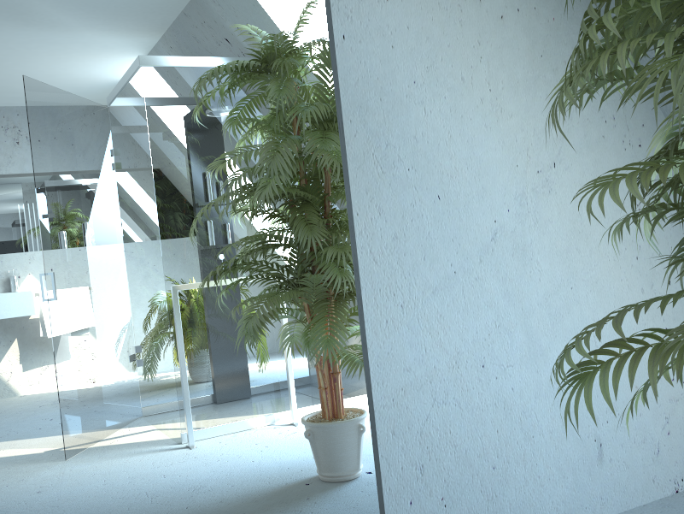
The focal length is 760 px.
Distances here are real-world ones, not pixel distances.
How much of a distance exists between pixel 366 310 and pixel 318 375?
0.73ft

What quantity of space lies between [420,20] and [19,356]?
1.41 metres

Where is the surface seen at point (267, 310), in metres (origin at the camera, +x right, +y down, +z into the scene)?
(-0.19, 0.14, 1.98)

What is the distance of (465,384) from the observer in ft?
7.32

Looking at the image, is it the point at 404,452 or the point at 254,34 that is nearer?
the point at 254,34

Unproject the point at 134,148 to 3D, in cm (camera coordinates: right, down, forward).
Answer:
(-50, -26, 184)

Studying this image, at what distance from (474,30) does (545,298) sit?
0.85m

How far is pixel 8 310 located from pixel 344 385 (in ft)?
2.86

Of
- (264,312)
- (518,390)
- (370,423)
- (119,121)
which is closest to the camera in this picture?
(119,121)

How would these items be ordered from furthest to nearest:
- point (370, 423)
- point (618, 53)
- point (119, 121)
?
point (370, 423) > point (119, 121) > point (618, 53)

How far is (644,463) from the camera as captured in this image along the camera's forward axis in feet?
8.35

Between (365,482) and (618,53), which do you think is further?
(365,482)

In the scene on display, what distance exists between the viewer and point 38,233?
1.74 meters

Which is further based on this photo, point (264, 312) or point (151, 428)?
point (264, 312)

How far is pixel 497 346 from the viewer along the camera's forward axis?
2291mm

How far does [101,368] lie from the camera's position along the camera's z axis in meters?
1.79

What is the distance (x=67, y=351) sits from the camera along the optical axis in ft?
5.76

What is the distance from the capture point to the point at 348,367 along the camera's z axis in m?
2.08

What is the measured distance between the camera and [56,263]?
1.75m

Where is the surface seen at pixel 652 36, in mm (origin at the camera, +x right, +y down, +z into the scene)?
(485, -344, 1180)

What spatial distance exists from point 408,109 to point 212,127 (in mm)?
587

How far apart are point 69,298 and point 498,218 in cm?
126

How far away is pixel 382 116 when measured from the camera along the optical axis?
7.02 ft
